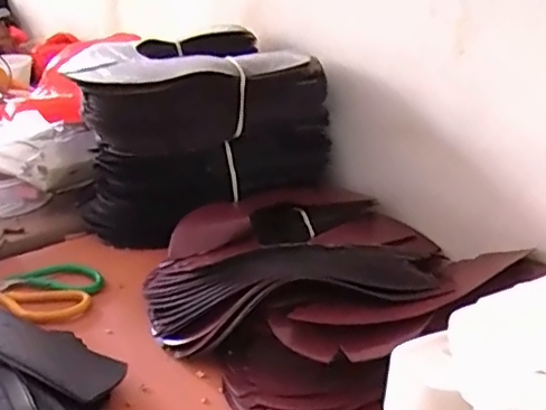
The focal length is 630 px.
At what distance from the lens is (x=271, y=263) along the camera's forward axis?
576 millimetres

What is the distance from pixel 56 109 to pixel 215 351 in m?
0.485

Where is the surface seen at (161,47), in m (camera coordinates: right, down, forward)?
(-0.139, -0.196, 0.779)

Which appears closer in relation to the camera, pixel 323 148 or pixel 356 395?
pixel 356 395

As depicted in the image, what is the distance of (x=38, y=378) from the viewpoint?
51.7 cm

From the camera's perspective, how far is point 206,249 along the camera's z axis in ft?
2.219

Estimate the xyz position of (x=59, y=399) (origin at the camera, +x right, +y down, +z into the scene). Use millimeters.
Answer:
(-175, 159, 508)

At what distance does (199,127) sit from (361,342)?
31.5cm

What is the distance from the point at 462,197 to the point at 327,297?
0.902ft

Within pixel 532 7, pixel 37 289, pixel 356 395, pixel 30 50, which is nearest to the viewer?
pixel 356 395

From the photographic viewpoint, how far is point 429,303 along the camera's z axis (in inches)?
22.14

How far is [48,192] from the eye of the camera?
0.820 metres

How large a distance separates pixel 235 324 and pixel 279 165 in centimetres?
29.2

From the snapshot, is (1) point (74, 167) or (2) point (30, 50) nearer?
(1) point (74, 167)

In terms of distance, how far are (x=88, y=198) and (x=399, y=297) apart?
0.438m

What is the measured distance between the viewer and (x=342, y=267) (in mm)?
575

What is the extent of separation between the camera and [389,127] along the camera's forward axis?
31.81 inches

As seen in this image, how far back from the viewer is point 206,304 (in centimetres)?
59.1

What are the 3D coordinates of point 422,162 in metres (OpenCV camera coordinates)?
(0.184, -0.052, 0.785)

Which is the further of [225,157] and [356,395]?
[225,157]

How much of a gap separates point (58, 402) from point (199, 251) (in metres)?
0.223

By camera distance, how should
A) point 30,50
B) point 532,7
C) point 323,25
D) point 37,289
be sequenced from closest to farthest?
point 532,7 → point 37,289 → point 323,25 → point 30,50

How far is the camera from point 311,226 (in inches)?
28.86
